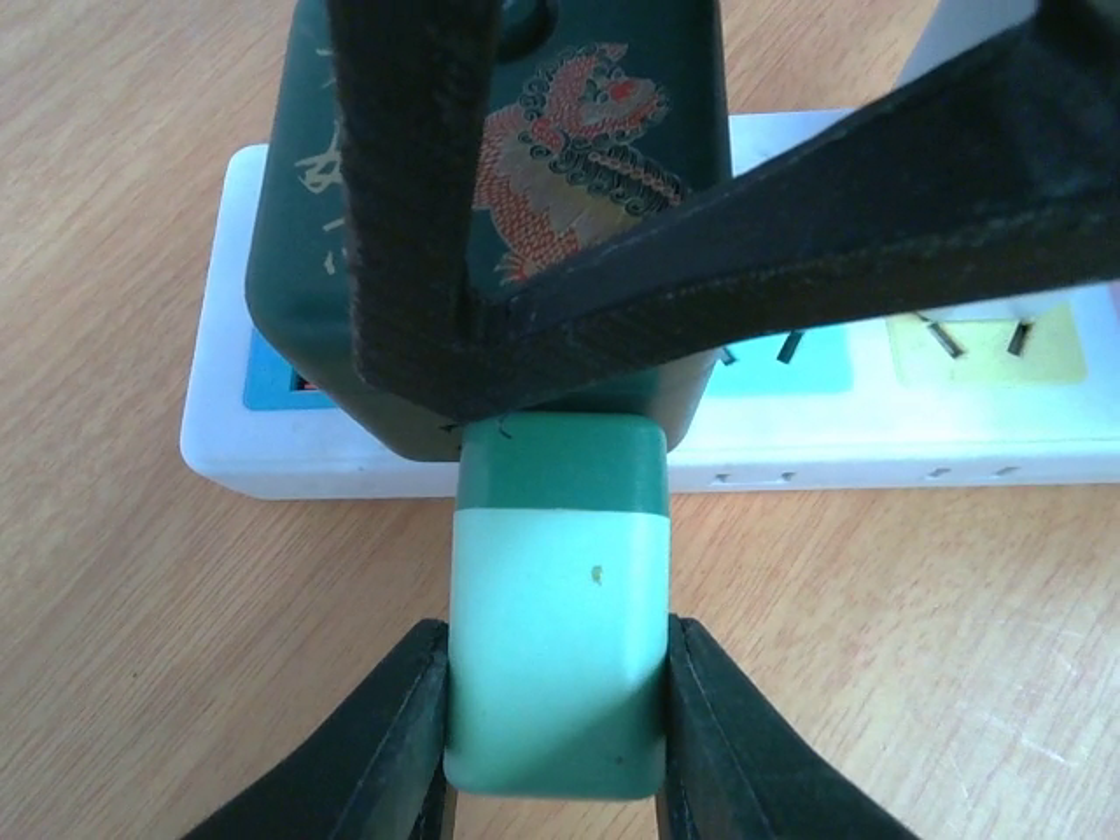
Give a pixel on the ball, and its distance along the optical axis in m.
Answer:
The camera can't see the ball from here.
Find the strip. Give the pixel, then the depth in m.
Answer:
(874,447), 0.125 m
Where in the image can you see the mint-green plug?
Answer:
(560,611)
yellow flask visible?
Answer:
No
